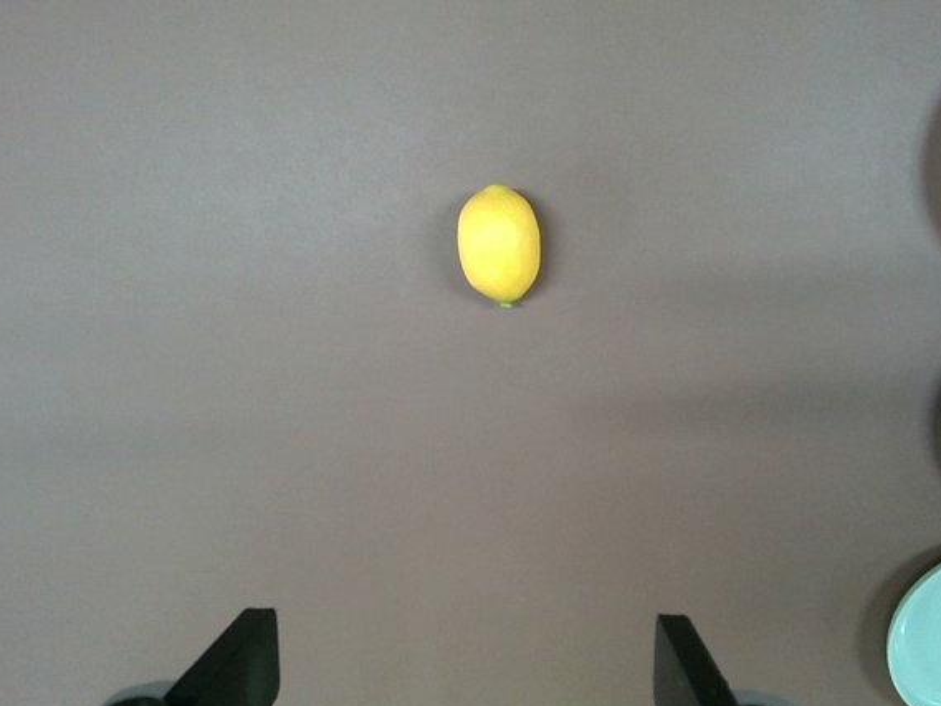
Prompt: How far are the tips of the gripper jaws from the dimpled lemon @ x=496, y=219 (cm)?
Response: 35.5 cm

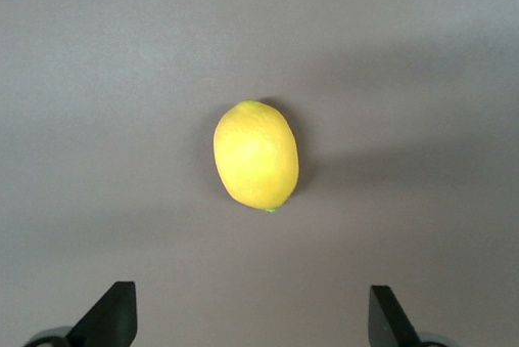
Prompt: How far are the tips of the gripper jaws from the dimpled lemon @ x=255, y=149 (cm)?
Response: 12.8 cm

